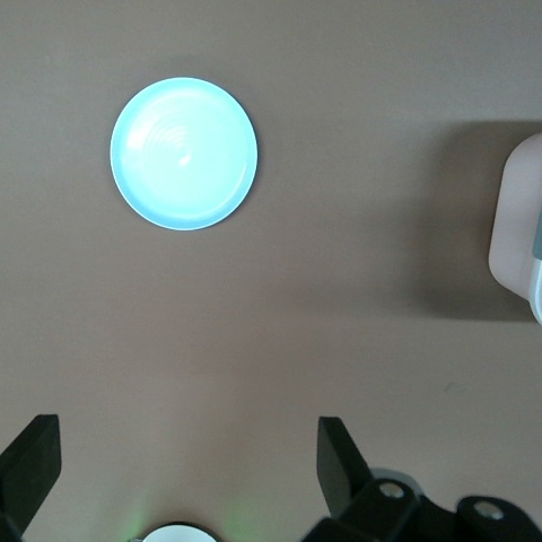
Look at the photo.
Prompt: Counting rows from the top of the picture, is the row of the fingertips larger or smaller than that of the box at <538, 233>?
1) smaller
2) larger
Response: 2

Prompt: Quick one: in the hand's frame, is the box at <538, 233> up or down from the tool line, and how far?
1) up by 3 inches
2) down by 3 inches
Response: 1

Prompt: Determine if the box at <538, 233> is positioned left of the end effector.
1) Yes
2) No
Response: 2

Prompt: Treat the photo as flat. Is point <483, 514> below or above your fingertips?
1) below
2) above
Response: 1

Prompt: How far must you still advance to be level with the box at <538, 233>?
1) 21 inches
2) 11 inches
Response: 2

